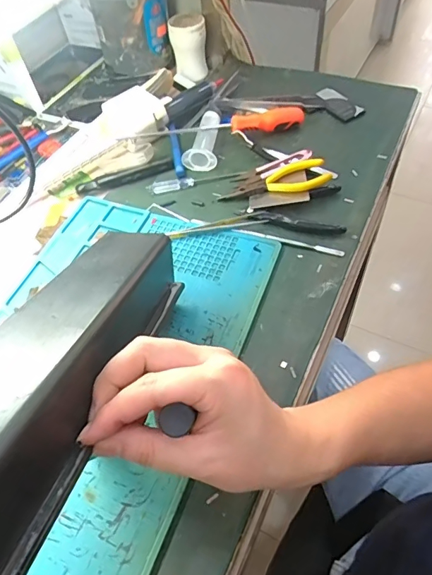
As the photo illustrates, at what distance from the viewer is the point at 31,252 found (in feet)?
1.632

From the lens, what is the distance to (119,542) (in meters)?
0.315

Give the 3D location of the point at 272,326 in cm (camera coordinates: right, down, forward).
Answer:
(5.3, 3.7, 41.0)

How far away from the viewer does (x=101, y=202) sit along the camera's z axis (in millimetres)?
525

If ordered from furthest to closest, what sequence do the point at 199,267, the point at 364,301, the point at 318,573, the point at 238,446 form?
the point at 364,301
the point at 318,573
the point at 199,267
the point at 238,446

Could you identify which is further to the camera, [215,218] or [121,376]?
[215,218]

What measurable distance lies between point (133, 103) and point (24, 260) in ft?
0.842

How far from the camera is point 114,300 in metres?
0.319

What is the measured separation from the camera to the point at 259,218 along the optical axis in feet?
1.587

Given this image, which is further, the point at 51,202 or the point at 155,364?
the point at 51,202

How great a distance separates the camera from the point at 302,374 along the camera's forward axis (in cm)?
37.8

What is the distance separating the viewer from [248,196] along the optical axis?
509 mm

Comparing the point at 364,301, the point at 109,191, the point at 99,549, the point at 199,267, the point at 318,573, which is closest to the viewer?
the point at 99,549

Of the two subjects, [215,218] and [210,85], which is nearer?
[215,218]

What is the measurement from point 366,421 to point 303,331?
4.35 inches

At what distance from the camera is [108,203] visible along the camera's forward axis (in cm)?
52.4

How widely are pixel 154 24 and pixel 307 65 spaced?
97.5 centimetres

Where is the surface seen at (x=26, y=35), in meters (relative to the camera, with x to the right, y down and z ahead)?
(-0.336, -0.447, 0.770)

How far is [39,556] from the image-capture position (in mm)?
312

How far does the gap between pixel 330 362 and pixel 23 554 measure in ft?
1.710

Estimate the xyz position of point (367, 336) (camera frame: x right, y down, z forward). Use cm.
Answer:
(42.1, 13.7, 121.3)

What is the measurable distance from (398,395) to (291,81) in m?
0.521

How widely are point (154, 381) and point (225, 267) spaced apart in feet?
0.772
